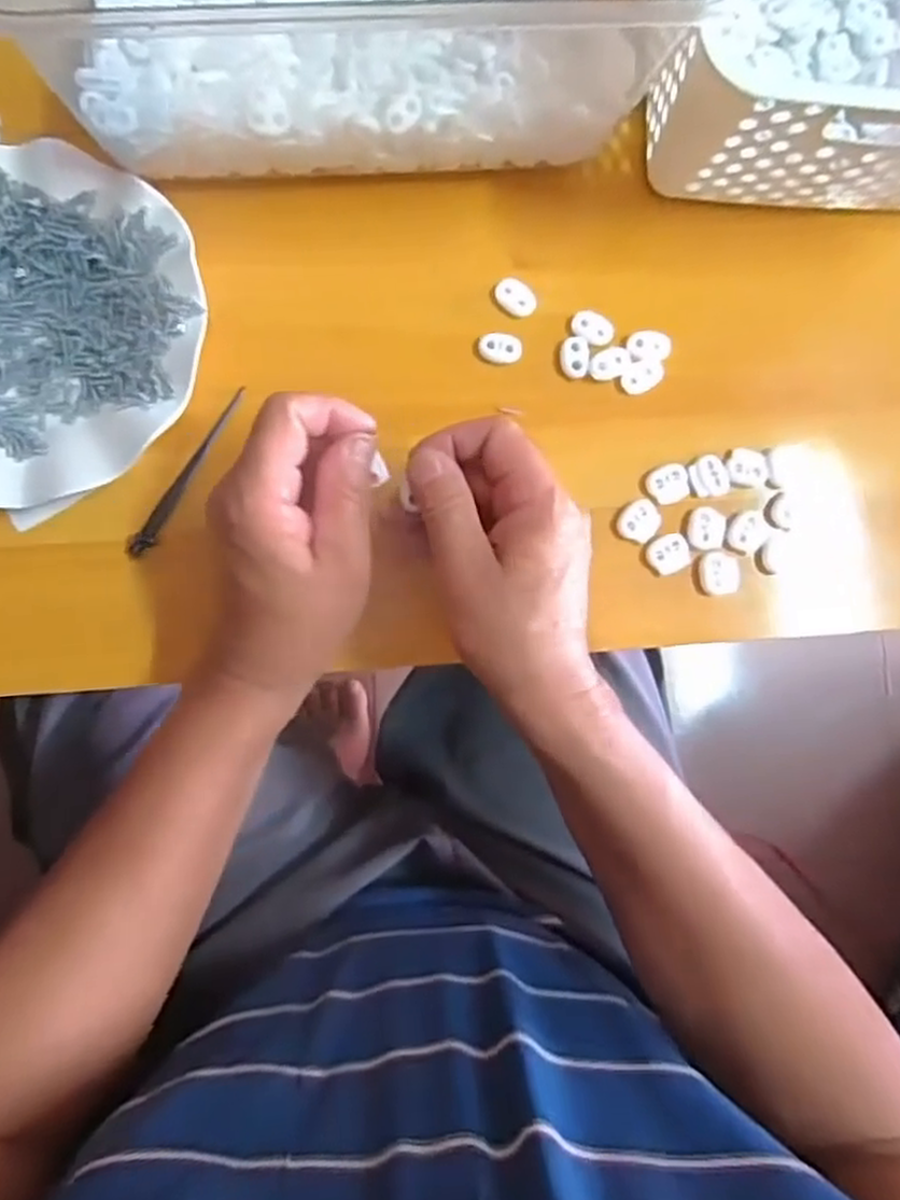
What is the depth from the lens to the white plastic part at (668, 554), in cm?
42.4
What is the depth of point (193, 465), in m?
0.414
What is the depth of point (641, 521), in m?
0.424
